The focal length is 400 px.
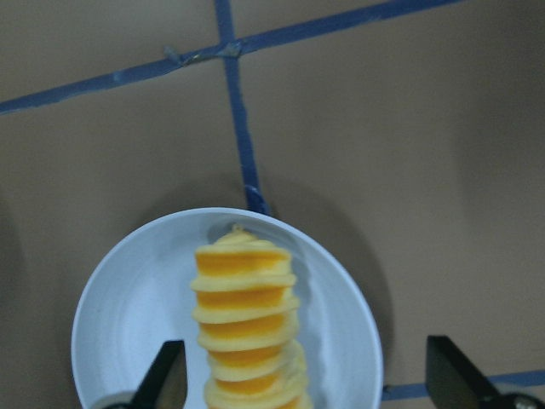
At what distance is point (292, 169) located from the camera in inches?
10.01

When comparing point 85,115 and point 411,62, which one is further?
point 85,115

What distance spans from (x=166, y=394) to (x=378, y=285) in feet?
0.549

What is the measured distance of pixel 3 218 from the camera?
28.8cm

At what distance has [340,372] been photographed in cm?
25.6

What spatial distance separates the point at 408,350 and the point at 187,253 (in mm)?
158

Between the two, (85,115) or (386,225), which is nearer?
(386,225)

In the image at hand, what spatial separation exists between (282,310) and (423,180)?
0.116 metres

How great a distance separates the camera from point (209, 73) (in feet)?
0.838

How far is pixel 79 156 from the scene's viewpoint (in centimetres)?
27.4

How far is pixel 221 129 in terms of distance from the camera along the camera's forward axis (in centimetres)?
25.8

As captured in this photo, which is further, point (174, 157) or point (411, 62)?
point (174, 157)

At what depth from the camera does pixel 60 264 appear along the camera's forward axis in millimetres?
285

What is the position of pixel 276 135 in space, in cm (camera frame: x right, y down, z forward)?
(0.1, -4.4, 25.3)

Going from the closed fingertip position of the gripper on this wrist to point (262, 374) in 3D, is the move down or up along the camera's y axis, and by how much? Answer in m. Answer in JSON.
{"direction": "down", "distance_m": 0.037}

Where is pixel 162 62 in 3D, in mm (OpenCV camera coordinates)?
(-73, -93, 259)

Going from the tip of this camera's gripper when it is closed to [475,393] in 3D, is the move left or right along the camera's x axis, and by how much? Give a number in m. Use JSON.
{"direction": "right", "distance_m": 0.044}

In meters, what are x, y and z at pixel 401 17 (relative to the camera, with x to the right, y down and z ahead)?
(0.076, -0.111, 0.236)

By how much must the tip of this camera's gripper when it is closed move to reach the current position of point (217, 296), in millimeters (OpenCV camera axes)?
(-44, -5, 64)

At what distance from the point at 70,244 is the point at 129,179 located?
6.7 cm

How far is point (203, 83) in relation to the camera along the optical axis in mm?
257

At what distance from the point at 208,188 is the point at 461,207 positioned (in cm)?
16.0

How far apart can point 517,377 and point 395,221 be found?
0.407 ft

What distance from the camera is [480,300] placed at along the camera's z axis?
0.805 feet

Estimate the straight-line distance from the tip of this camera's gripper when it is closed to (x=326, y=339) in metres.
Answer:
0.106
